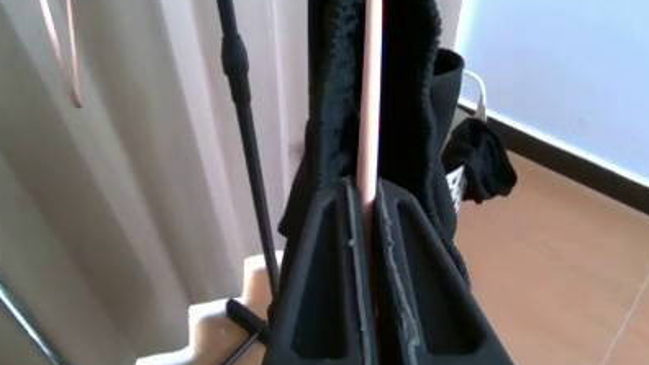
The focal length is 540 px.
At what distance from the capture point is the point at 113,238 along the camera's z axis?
3.088 feet

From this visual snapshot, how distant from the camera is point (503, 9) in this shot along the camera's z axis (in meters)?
1.531

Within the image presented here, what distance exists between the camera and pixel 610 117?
1.490 m

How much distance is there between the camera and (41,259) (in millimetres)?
856

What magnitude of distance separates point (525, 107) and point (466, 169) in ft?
1.607

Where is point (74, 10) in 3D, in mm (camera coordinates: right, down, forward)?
(-349, -239, 759)

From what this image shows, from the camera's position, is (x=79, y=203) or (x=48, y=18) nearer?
(x=48, y=18)

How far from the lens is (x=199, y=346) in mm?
1294

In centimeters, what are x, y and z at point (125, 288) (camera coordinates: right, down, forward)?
(-39.7, 21.3, 104.8)

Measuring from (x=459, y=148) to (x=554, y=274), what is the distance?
44.8 centimetres

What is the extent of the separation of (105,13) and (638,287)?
138.8cm

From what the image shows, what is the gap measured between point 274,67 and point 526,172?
103.2 centimetres

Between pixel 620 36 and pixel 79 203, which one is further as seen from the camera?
pixel 620 36

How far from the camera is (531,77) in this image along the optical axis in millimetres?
1594

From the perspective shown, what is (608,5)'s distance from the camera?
1.337 meters

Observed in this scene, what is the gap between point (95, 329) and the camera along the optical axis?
1.030 meters

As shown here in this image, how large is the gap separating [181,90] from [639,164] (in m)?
1.293

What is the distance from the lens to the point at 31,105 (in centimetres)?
72.9

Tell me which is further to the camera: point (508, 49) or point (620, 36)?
point (508, 49)

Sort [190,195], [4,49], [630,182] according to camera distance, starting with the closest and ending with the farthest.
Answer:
1. [4,49]
2. [190,195]
3. [630,182]

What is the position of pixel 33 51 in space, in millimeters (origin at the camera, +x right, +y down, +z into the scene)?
(-367, -165, 682)

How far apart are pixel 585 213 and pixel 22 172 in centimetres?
146.6

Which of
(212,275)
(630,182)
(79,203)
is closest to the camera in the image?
(79,203)
